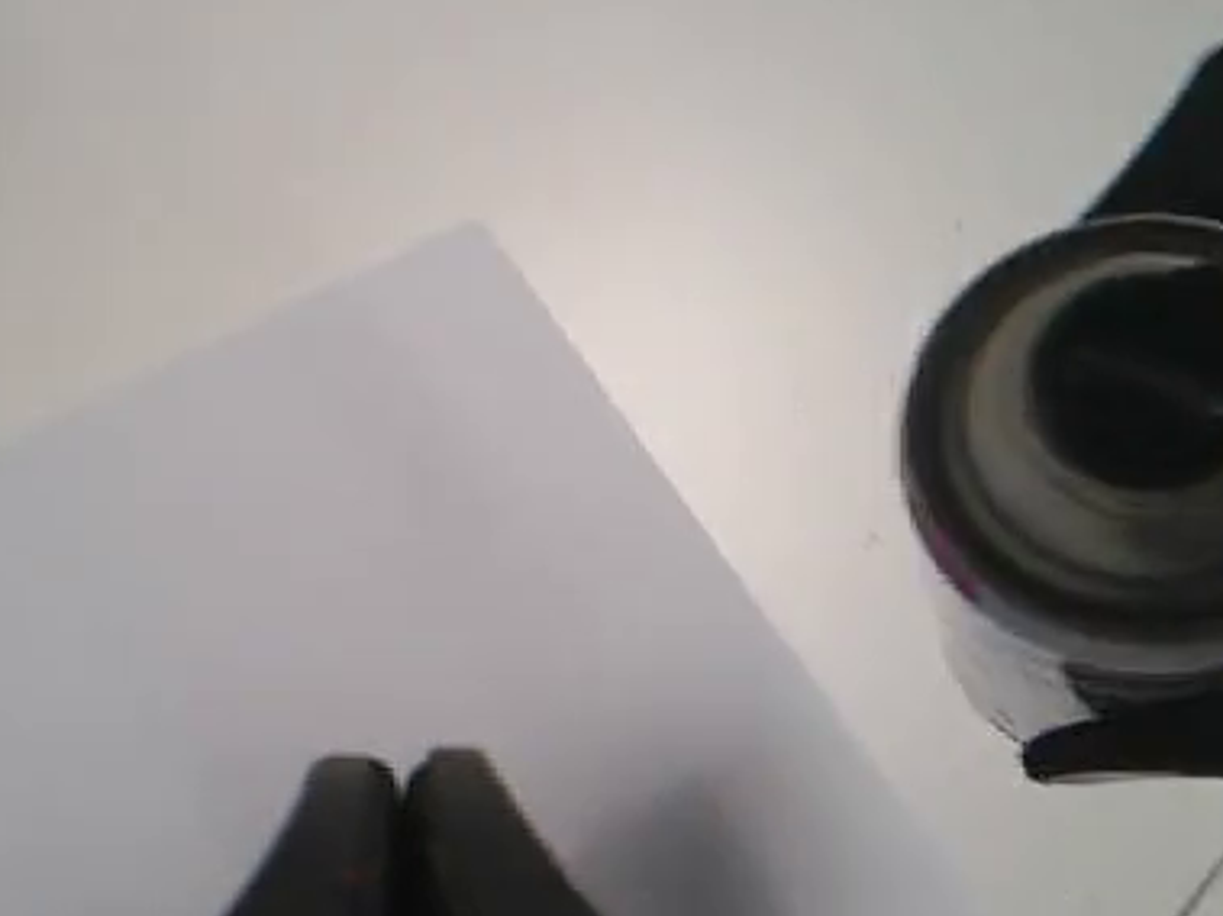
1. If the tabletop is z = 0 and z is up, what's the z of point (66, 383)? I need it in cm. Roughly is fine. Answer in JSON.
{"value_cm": 0}
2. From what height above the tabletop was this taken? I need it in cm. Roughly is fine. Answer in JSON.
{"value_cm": 32}
